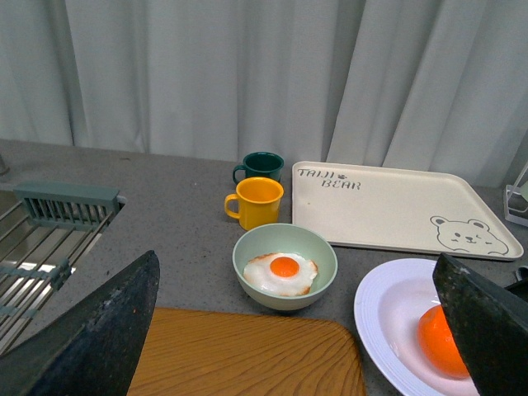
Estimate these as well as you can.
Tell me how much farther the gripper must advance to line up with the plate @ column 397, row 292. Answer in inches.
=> 9.4
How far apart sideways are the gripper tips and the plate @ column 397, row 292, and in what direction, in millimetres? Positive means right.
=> +168
